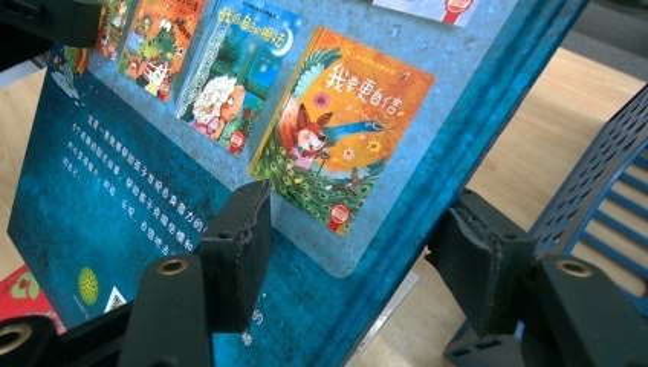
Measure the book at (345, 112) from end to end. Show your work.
Physical size ~ 4.6 cm
Edges: (299, 207), (376, 51)
Apparent size = sqrt((376 - 299)**2 + (207 - 51)**2) = 174 px
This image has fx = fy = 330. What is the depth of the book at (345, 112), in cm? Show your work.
Depth = focal length * physical size / apparent size = 330 * 4.6 / 174 = 8.7 cm
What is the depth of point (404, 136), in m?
0.079
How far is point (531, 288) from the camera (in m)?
0.065
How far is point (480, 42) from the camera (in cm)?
7.1
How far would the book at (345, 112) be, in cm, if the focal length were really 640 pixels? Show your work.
Depth = focal length * physical size / apparent size = 640 * 4.6 / 174 = 16.9 cm
